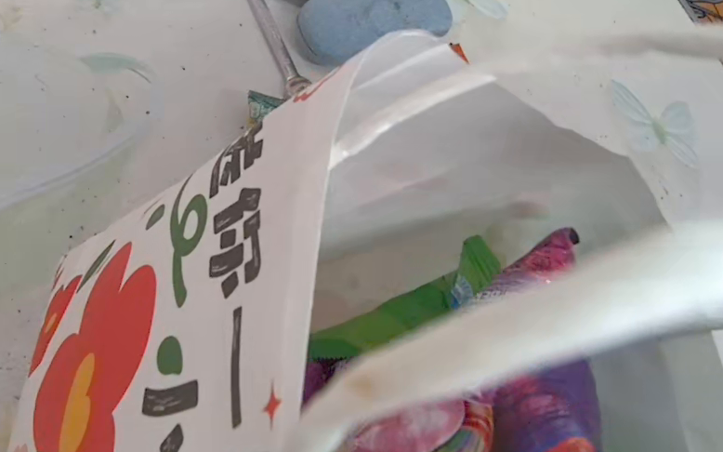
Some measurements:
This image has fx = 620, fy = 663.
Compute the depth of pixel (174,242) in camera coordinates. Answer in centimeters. Roughly 16.3 centimeters.
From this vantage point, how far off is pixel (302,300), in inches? Roughly 4.4 inches.
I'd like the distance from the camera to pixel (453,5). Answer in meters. Roughly 0.637 meters.
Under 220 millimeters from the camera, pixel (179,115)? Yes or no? No.
